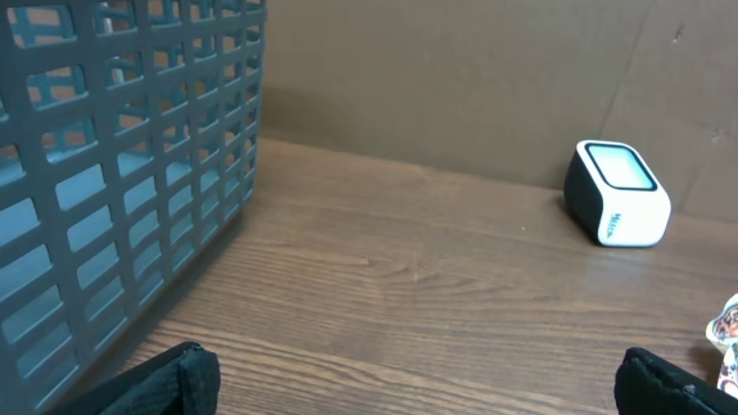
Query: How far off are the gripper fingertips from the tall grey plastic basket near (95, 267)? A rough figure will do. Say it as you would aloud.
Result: Two hundred twelve millimetres
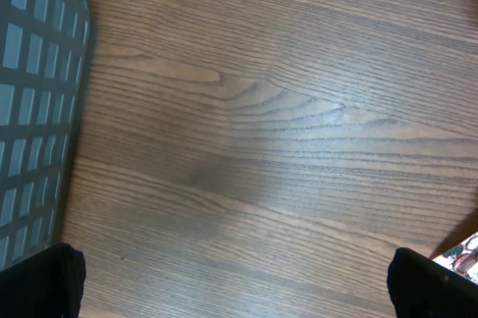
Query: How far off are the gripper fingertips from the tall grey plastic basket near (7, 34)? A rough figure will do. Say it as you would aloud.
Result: One hundred ninety-seven millimetres
